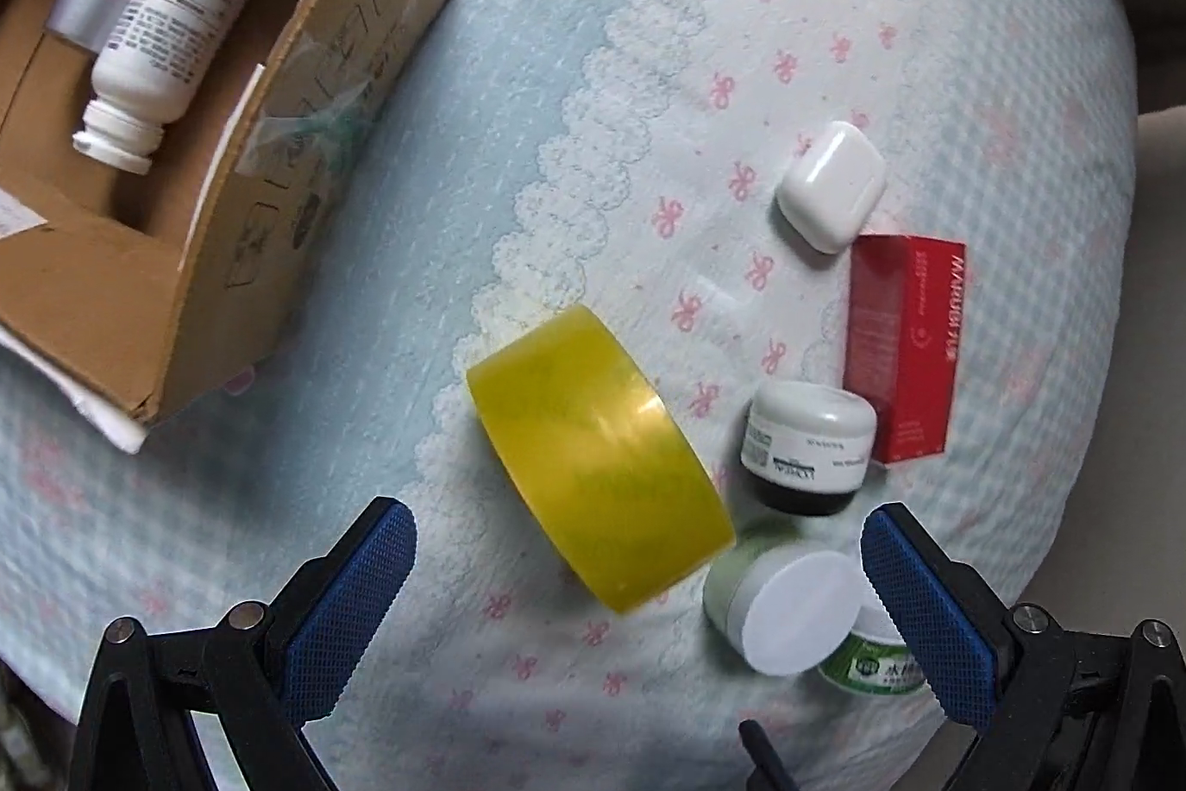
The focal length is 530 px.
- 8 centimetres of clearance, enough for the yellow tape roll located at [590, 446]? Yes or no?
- yes
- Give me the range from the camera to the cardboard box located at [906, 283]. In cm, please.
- around 20.4 centimetres
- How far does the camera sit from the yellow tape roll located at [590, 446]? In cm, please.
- around 12.6 centimetres
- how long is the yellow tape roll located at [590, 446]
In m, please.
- around 0.083 metres
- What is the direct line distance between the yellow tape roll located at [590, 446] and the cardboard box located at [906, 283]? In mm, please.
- around 156 millimetres
